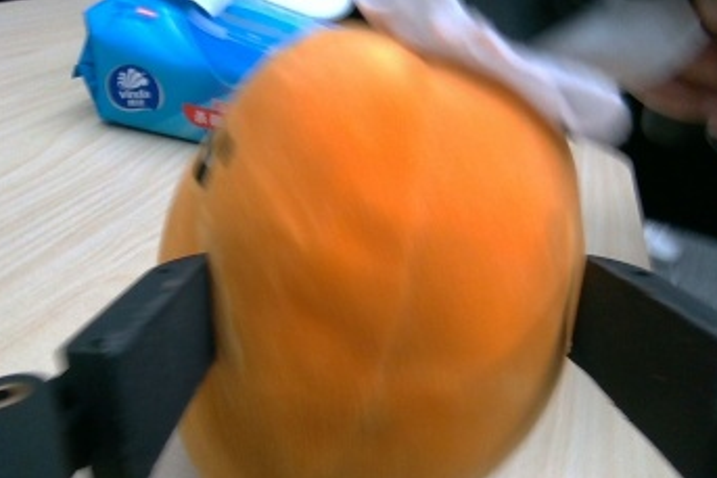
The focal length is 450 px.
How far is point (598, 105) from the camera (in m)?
0.096
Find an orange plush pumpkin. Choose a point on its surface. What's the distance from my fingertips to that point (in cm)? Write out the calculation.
Where the fingertips would meet: at (394, 274), depth ≈ 11.2 cm
Orange plush pumpkin: at (379, 213), depth ≈ 7.6 cm
Ahead = object depth - fingertip depth = 7.6 - 11.2 = -3.6 cm
Right of the fingertips ≈ -0.6 cm
Down from the fingertips ≈ -1.2 cm
Distance = sqrt(ahead^2 + right^2 + down^2) = sqrt((-3.6)^2 + (-0.6)^2 + (-1.2)^2) = 3.8 cm
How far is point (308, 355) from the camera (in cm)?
8.0
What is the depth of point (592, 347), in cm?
9.1
